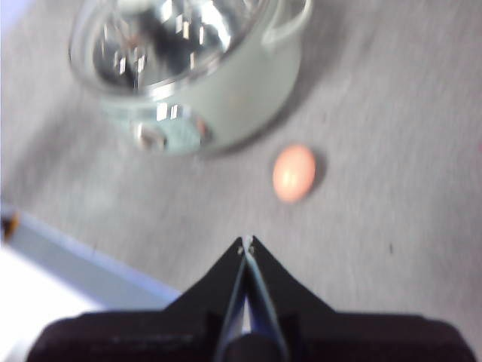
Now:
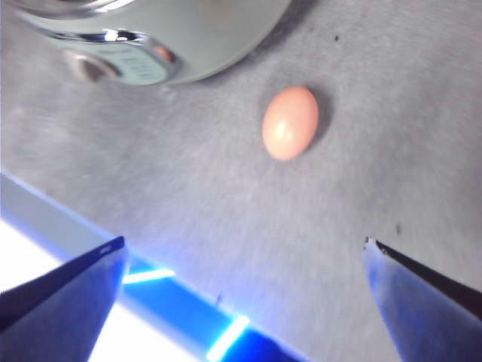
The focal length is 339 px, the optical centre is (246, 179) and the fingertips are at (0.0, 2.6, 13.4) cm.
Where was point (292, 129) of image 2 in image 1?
[296, 176]
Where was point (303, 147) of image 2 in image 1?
[305, 189]
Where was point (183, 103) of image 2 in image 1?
[210, 169]
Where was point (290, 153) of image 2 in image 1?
[295, 196]
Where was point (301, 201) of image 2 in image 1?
[308, 234]
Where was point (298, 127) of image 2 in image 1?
[300, 175]
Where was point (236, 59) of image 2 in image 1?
[251, 131]
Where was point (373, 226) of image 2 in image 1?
[368, 249]
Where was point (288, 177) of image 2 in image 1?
[296, 217]
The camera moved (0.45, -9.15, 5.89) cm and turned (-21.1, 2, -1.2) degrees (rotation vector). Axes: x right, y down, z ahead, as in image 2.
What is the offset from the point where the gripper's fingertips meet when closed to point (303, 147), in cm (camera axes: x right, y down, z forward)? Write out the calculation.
In image 1: (305, 189)
Lens distortion: small
With the camera's turn undone = (305, 189) rotated by (21.1, -2, 1.2) degrees = (297, 61)
Parallax in y = 61 - 147 = -86 px
Pixels from centre = 61 - 179 = -118 px
Depth = (focal length * move down - pixels from centre * move ahead) / parallax = (339 * (-9.15) - (-118) * 5.89) / (-86) = (-3101.85 - (-695.02)) / (-86) = -2406.83 / (-86) = 28.0 cm
Right of the camera = (x - centre x) * depth / focal length = (303 - 246) * 28.0 / 339 = 4.7 cm
Down from the camera = (y - centre y) * depth / focal length = (147 - 179) * 28.0 / 339 = -2.6 cm
From the fingertips = (right, down, depth) - fingertips = (4.7, -2.6, 28.0) - (0.0, 2.6, 13.4) = (4.7, -5.2, 14.6) cm
Would closing now pinch that exact spot? no
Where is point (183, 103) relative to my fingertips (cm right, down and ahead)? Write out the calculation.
In image 1: (210, 169)
Lens distortion: small
With the camera's turn undone = (210, 169) rotated by (21.1, -2, 1.2) degrees = (196, 35)
Parallax in y = 35 - 103 = -68 px
Pixels from centre = 35 - 179 = -144 px
Depth = (focal length * move down - pixels from centre * move ahead) / parallax = (339 * (-9.15) - (-144) * 5.89) / (-68) = (-3101.85 - (-848.16)) / (-68) = -2253.69 / (-68) = 33.1 cm
Right of the camera = (x - centre x) * depth / focal length = (183 - 246) * 33.1 / 339 = -6.2 cm
Down from the camera = (y - centre y) * depth / focal length = (103 - 179) * 33.1 / 339 = -7.4 cm
From the fingertips = (right, down, depth) - fingertips = (-6.2, -7.4, 33.1) - (0.0, 2.6, 13.4) = (-6.2, -10.0, 19.7) cm
Would closing now pinch that exact spot? no
